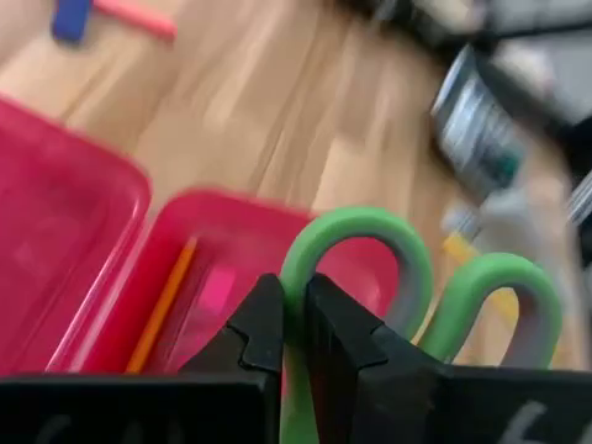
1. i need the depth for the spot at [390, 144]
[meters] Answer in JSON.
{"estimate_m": 0.392}
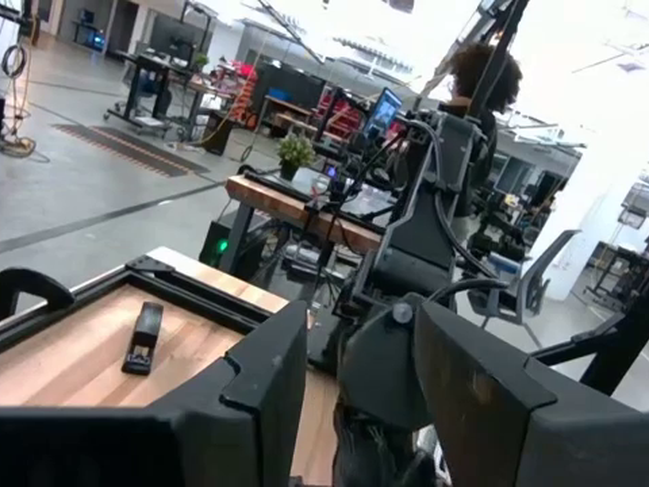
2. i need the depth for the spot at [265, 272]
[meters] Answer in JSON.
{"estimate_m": 2.562}
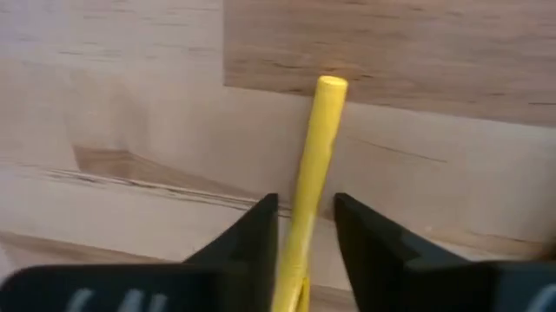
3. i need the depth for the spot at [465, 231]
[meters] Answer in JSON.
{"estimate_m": 0.107}
